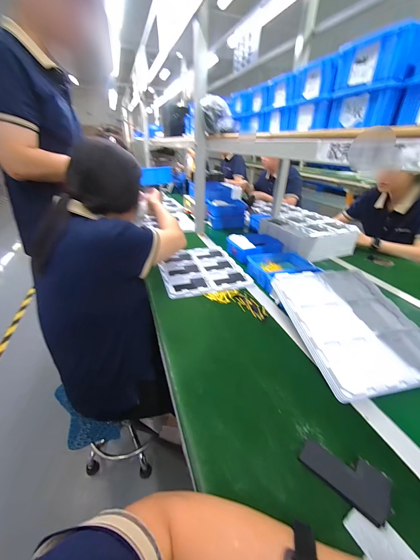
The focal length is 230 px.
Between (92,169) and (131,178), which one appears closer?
(92,169)

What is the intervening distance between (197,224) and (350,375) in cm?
92.1

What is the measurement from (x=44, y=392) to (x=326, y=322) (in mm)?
1489

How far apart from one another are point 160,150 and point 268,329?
2592 mm

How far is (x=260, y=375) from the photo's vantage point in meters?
0.467

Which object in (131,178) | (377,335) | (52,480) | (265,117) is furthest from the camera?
(52,480)

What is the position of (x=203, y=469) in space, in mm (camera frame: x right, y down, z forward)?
(-9, 271, 335)

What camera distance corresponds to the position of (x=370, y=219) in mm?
1291

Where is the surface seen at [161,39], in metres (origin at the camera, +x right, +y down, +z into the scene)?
(-0.278, -1.390, 1.355)

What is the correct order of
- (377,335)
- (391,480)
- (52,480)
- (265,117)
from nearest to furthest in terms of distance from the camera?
1. (391,480)
2. (377,335)
3. (265,117)
4. (52,480)

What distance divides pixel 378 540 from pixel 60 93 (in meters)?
1.234

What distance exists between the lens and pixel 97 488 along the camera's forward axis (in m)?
0.933

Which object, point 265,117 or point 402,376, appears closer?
point 402,376

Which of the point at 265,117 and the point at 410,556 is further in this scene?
the point at 265,117

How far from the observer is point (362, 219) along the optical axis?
4.321 feet

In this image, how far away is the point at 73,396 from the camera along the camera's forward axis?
628 mm

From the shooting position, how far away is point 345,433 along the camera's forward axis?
384mm

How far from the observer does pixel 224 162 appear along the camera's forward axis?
2658 millimetres

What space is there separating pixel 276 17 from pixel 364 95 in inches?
51.47

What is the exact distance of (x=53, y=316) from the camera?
0.568m

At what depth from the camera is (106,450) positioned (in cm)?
93.5

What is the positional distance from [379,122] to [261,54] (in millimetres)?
1397

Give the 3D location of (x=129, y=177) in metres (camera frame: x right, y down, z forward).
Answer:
(-0.206, -0.263, 0.601)
